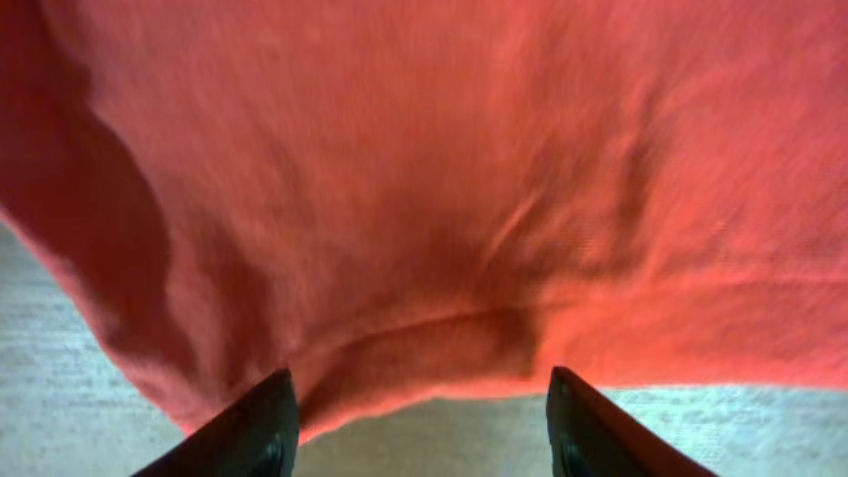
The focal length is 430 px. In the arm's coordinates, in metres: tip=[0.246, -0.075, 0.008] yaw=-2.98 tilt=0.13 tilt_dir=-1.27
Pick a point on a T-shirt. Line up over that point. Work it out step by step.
T-shirt: pixel (416, 199)
Spot straight below the gripper: (422, 350)
Error right in the picture ≈ -0.002 m
Error up in the picture ≈ 0.040 m
Picture right, in the arm's axes = (cos(yaw), sin(yaw)) = (cos(-2.98), sin(-2.98)) = (-0.987, -0.161)
Picture up, in the arm's axes = (-sin(yaw), cos(yaw)) = (0.161, -0.987)
Move = error right · picture right + error up · picture up = -0.002 · (-0.987, -0.161) + 0.040 · (0.161, -0.987) = (0.008, -0.039) m
Goal = tip + move = (0.246, -0.075) + (0.008, -0.039) = (0.254, -0.114) m
Length of the move = √(0.008² + (-0.039)²) = 0.040 m
Lined up before the move (within 0.02 m)? 0.040 ≥ 0.02, so no
